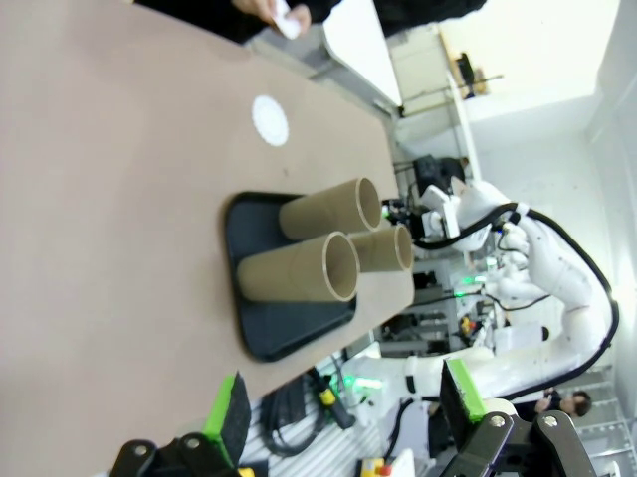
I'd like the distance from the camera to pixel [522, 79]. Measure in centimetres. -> Approximately 374.8 cm.
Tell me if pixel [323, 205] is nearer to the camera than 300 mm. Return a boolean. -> False
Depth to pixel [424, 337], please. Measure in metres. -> I'd say 2.839 m.
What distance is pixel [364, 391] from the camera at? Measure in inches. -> Depth: 37.8 in.
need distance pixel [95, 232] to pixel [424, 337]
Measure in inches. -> Around 111.9 in.
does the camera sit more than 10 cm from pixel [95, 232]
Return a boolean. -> True
